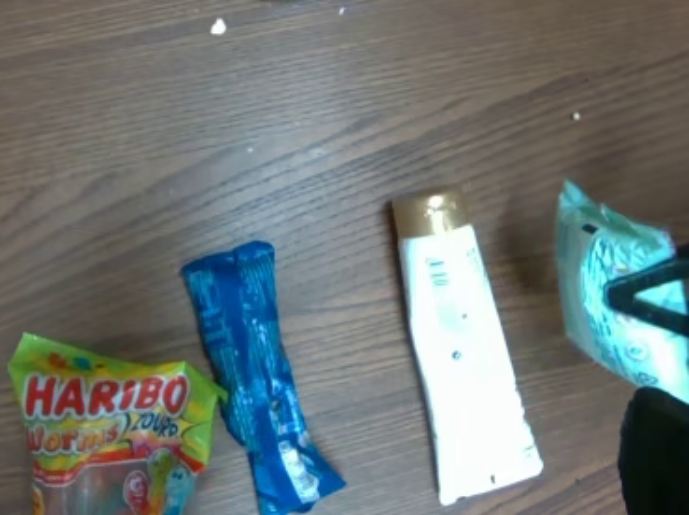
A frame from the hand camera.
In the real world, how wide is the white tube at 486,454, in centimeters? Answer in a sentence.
A grasp on the white tube at 486,454 requires a jaw opening of about 6.0 cm.
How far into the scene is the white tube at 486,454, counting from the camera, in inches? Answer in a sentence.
The white tube at 486,454 has a depth from the camera of 16.3 in.
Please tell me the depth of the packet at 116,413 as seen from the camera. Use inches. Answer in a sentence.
The camera sees the packet at 116,413 at a depth of 14.3 in.
